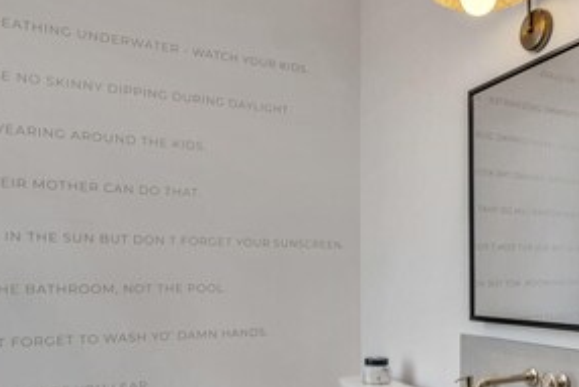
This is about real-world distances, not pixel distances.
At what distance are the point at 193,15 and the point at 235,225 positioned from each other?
0.89 meters

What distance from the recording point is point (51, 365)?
2509mm

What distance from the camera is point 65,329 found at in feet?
8.33

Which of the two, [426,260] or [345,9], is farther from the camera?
[345,9]

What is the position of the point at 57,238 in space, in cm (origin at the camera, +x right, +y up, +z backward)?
(-87, -19, -259)

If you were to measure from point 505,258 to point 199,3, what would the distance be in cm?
173

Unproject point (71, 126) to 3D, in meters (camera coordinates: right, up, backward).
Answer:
(-0.82, 0.24, -2.65)

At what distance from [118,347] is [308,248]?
89cm

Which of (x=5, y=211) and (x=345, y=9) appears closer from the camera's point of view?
(x=5, y=211)

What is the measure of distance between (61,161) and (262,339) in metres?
1.06

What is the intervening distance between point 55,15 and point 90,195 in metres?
0.70

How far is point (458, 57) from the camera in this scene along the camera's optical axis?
2.22m

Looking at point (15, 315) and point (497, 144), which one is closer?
point (497, 144)

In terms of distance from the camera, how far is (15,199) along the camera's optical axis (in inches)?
101

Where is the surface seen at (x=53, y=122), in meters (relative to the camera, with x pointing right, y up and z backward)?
(-0.88, 0.25, -2.64)

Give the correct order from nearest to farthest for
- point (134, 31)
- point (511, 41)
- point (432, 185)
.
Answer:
point (511, 41), point (432, 185), point (134, 31)

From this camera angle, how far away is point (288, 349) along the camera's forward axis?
2764mm

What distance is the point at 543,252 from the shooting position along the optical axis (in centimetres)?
173

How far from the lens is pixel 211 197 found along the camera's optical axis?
2762 millimetres

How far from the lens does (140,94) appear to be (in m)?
2.74

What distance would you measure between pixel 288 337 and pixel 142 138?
1.03 metres

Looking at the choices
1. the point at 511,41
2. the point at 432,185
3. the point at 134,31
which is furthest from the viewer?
the point at 134,31

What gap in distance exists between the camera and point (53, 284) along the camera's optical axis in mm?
2554
